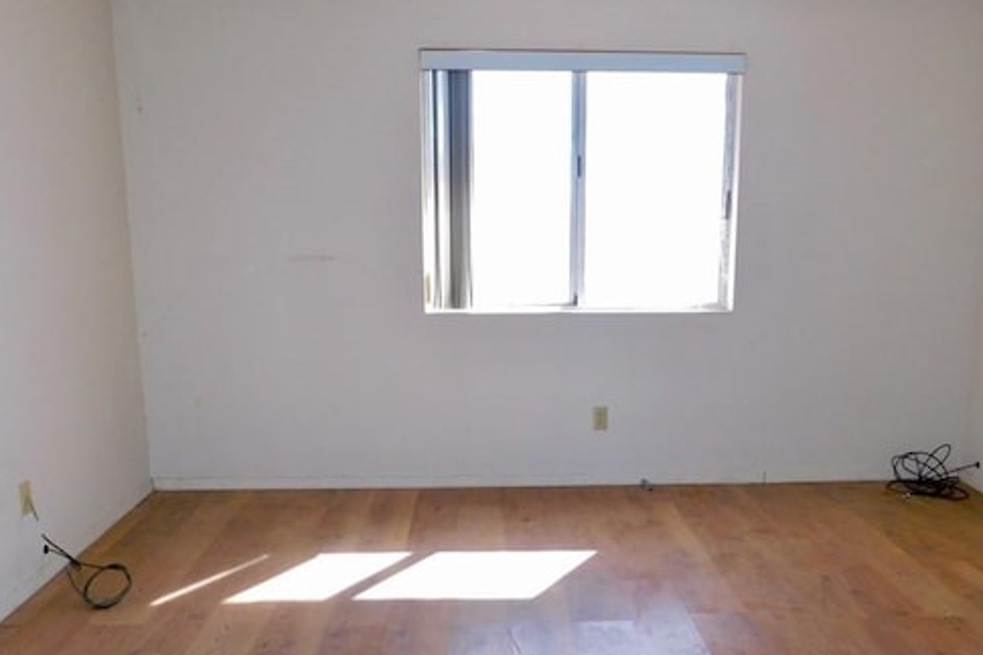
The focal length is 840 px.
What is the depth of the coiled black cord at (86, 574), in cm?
306.9
